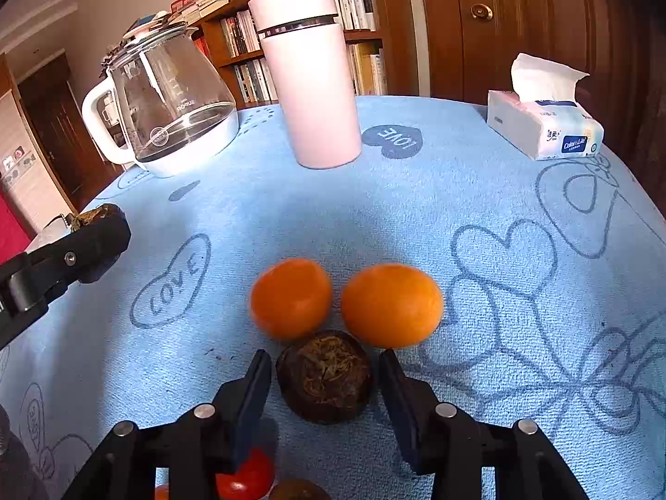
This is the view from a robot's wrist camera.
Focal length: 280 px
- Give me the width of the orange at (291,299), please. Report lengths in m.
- 0.039 m
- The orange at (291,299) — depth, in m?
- 0.119 m
